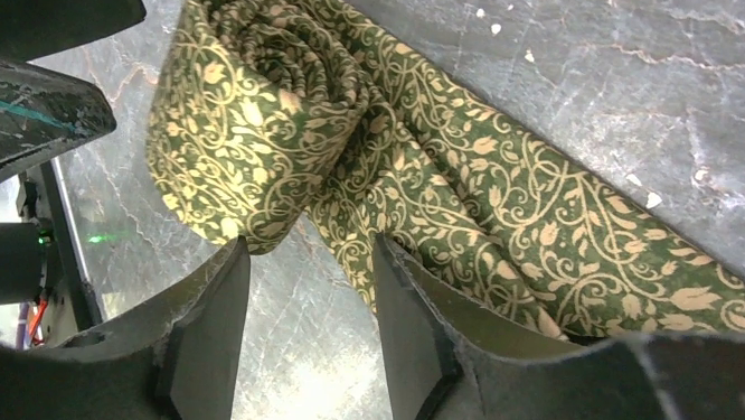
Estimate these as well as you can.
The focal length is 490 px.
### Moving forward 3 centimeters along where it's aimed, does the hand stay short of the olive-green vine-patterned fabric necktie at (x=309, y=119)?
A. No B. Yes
A

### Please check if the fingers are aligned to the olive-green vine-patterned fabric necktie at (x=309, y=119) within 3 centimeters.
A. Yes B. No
B

